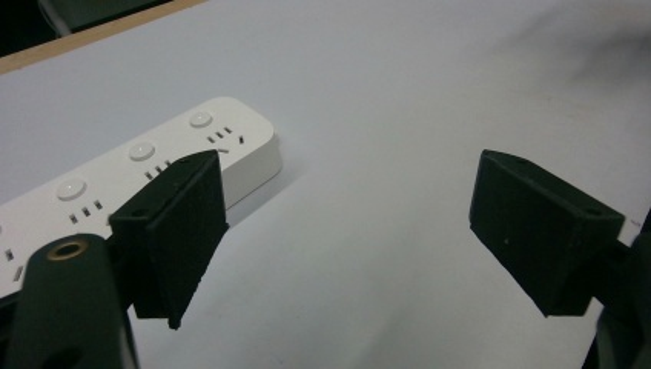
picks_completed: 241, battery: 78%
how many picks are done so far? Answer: 241 picks have been completed so far.
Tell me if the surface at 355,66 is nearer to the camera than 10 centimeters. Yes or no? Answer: No
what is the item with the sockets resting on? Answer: It's resting on a pale, flat tabletop.
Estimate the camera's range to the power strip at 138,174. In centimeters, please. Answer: 19.3 centimeters
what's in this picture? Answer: An open gripper with two dark jaws is over a pale tabletop, with a white power strip lying on the left.
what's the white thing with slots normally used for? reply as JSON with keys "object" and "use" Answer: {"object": "power strip", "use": "plugging several electrical devices into one outlet"}
